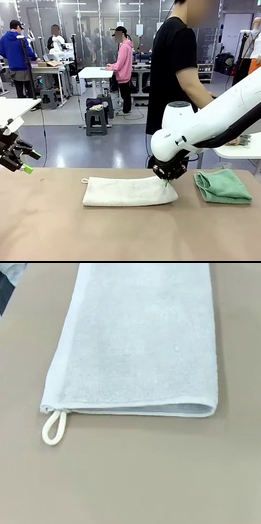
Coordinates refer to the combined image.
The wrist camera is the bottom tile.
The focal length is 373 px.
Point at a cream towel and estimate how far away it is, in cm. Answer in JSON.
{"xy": [139, 314], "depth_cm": 42.7}
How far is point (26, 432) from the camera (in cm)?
35.7
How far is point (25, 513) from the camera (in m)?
0.318
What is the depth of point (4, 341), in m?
0.418
